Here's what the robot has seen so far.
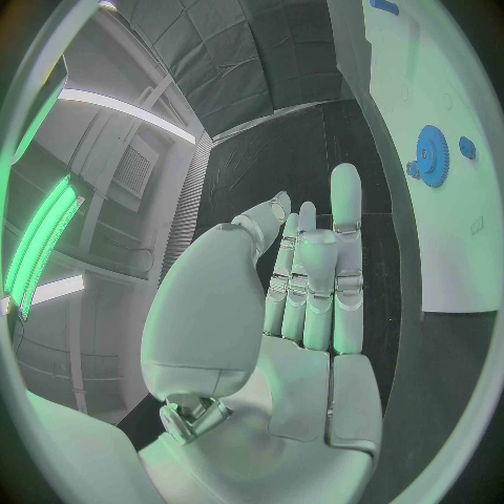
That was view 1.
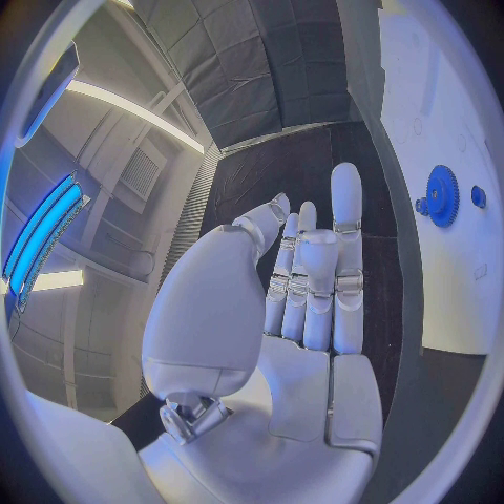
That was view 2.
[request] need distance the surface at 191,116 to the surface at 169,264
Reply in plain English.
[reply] The Euclidean distance from the surface at 191,116 to the surface at 169,264 measures 7.3 feet.
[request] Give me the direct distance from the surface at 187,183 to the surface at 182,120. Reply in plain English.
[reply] The surface at 182,120 lies at a distance from the surface at 187,183 of about 4.2 feet.
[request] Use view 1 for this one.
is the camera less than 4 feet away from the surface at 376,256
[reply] yes
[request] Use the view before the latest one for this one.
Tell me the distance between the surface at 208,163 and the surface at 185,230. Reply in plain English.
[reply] In the real scene, the surface at 208,163 and the surface at 185,230 are separated by 1.9 feet, point to point.
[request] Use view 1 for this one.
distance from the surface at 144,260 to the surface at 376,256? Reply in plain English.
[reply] Measured in 3D, the distance from the surface at 144,260 to the surface at 376,256 is 6.9 feet.
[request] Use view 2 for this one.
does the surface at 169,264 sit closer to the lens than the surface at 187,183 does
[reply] yes
